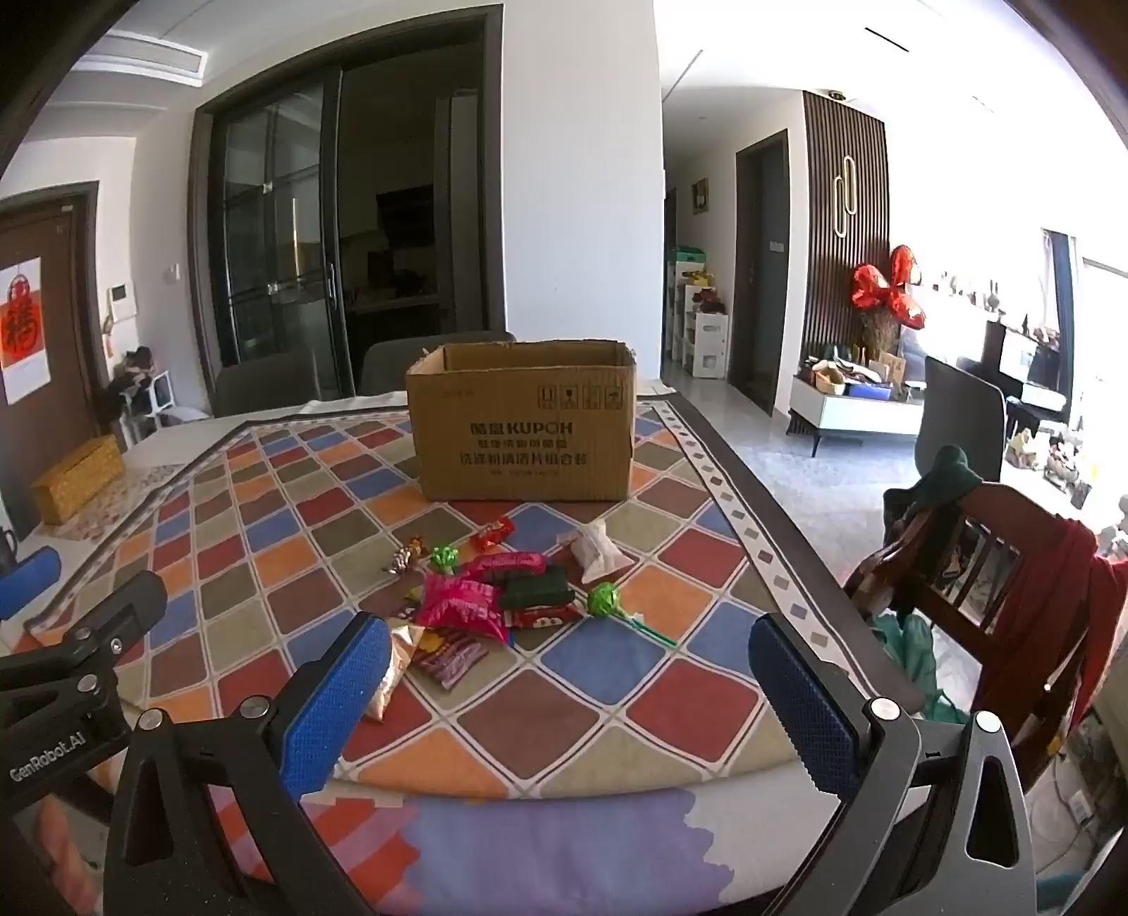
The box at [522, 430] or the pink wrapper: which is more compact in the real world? pink wrapper
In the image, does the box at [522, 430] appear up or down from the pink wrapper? up
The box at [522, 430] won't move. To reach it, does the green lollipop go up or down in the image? up
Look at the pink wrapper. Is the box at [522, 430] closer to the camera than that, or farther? farther
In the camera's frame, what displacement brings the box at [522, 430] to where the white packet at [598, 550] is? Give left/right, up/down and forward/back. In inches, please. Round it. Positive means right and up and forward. 3, -4, -3
